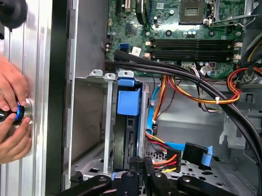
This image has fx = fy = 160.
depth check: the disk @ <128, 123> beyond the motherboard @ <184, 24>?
Nope.

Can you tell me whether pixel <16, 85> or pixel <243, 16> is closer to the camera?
pixel <243, 16>

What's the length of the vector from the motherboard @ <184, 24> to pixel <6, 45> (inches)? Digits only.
16.3

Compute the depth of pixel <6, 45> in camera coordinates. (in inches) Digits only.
15.4

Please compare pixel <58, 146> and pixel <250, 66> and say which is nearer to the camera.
pixel <58, 146>

